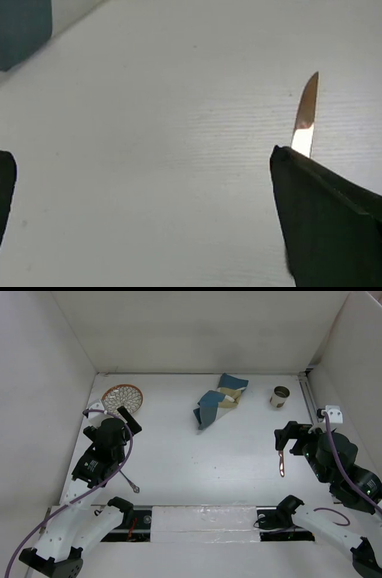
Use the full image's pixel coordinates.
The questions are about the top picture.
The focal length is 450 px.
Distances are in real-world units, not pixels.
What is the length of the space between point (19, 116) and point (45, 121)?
35mm

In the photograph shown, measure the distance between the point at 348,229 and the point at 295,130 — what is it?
0.401 m

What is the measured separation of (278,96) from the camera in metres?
0.499

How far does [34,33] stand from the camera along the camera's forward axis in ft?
1.706

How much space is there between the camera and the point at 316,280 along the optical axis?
114 millimetres

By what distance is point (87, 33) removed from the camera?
0.543 metres

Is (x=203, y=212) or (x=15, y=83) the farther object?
(x=15, y=83)

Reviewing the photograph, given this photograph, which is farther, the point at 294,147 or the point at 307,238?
the point at 294,147

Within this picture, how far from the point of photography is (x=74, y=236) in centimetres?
47.5

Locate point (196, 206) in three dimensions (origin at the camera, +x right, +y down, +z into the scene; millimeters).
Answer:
(5, 63, 472)

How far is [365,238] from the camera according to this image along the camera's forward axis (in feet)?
0.283

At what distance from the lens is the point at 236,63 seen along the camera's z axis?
0.514 meters

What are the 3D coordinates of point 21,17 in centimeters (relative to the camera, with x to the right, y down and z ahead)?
(-19.8, -14.7, 50.0)

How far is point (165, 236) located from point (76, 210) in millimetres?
100

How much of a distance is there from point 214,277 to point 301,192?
0.347 metres

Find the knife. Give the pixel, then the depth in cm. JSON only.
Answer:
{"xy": [306, 118], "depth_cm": 48.8}

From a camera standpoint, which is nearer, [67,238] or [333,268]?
[333,268]

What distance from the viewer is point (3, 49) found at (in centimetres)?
50.7
